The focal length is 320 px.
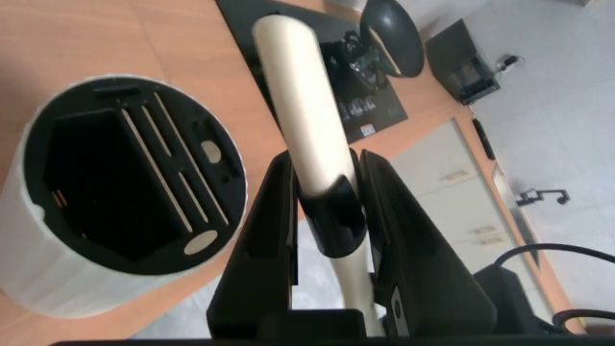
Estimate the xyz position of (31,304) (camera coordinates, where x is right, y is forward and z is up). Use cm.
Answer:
(-22.7, 25.3, -10.7)

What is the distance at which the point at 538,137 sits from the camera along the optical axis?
6.086ft

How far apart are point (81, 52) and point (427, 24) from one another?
1688mm

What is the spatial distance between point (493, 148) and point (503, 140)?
0.07 metres

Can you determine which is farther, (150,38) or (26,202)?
(150,38)

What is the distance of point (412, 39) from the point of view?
1.02 m

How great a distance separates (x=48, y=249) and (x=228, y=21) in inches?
22.33

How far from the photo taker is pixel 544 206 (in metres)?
1.92

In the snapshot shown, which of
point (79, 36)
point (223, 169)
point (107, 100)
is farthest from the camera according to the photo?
point (79, 36)

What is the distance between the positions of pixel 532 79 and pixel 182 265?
223.3cm

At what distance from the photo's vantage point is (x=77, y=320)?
0.29 metres

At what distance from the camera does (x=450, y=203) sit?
6.594 feet

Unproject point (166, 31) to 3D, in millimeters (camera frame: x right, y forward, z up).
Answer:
(-224, 497, 232)

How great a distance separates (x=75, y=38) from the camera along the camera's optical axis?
386mm

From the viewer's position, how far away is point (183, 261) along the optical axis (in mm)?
188

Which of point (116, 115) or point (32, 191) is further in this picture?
point (116, 115)

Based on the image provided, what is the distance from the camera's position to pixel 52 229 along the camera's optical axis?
15.0 cm
